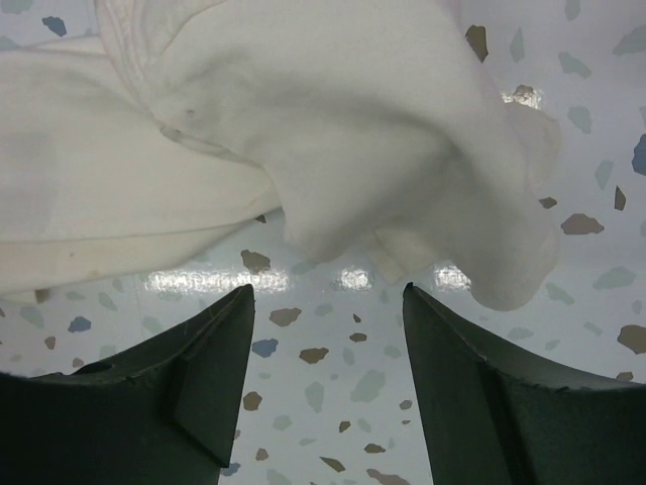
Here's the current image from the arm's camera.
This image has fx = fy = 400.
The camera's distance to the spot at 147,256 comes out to 25.5 cm.
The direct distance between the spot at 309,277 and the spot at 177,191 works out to 9.6 cm.
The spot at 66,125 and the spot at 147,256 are 9.2 cm apart.
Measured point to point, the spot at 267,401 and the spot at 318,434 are 4.1 cm apart.
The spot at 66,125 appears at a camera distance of 24.0 cm.
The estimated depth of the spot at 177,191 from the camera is 24.2 cm.
